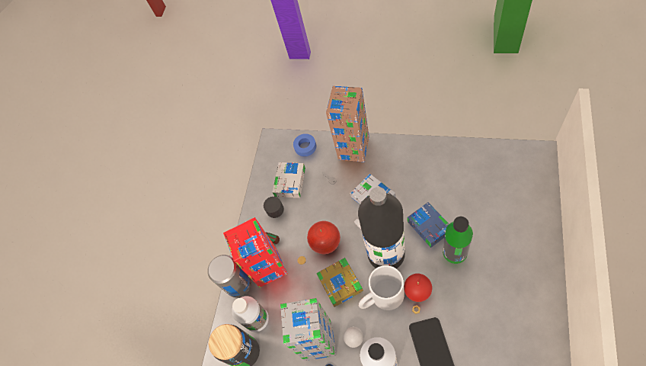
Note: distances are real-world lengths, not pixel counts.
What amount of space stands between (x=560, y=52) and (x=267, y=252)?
72.37 inches

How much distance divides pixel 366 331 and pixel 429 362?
146mm

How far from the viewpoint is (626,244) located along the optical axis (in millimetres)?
1787

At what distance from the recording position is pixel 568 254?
1.060 metres

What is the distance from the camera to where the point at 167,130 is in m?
2.389

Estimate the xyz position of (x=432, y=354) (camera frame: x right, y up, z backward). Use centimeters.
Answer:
(23.0, -36.0, -103.4)

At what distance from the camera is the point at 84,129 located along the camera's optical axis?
2479 millimetres

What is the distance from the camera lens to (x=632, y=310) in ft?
5.513

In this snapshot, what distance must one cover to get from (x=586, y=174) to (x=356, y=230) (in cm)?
51.3

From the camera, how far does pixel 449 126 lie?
214.2cm

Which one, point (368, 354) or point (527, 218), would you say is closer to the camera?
point (368, 354)

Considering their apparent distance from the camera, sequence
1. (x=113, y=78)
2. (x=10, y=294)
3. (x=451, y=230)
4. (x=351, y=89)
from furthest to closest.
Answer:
(x=113, y=78) → (x=10, y=294) → (x=351, y=89) → (x=451, y=230)

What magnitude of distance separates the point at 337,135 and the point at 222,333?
1.721ft

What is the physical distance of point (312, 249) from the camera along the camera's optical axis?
115.9 centimetres

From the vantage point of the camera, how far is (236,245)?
3.346 ft

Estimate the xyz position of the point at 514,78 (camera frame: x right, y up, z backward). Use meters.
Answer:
(0.858, 0.466, -2.204)

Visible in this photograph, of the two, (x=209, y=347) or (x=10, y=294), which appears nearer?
(x=209, y=347)
